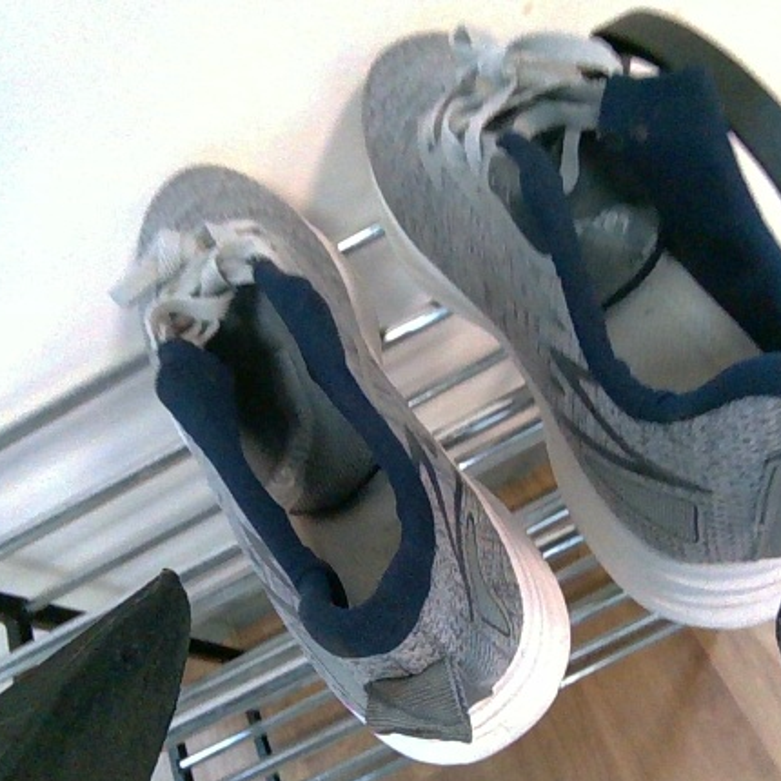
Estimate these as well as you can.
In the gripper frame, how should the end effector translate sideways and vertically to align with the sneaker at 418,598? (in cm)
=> left 0.7 and down 3.7
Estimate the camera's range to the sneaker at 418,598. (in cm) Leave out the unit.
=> 15.7
